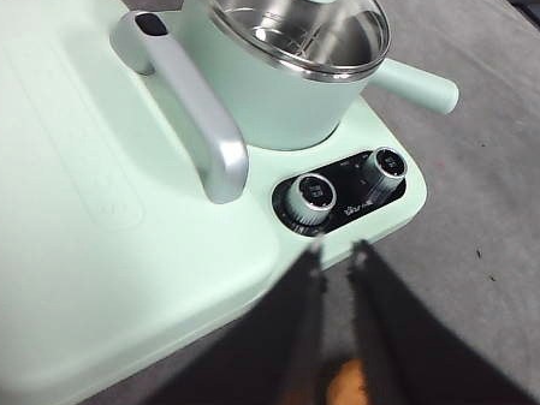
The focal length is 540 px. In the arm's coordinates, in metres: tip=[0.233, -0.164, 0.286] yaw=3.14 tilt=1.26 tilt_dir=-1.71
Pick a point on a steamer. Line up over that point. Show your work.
Steamer: at (271, 85)
Where the gripper would land: below the image
Offset right in the image ≈ 0.002 m
Offset up in the image ≈ 0.225 m
Image right, in the arm's axes = (cos(yaw), sin(yaw)) = (cos(3.14), sin(3.14)) = (-1.000, 0.002)
Image up, in the arm's axes = (-sin(yaw), cos(yaw)) = (-0.002, -1.000)
Move = offset right × image right + offset up × image up = 0.002 × (-1.000, 0.002) + 0.225 × (-0.002, -1.000) = (-0.002, -0.225) m
New position = tip + move = (0.233, -0.164) + (-0.002, -0.225) = (0.231, -0.389) m
Distance to move = √((-0.002)² + (-0.225)²) = 0.225 m
Lined up to begin with (within 0.02 m)? 0.225 ≥ 0.02, so no
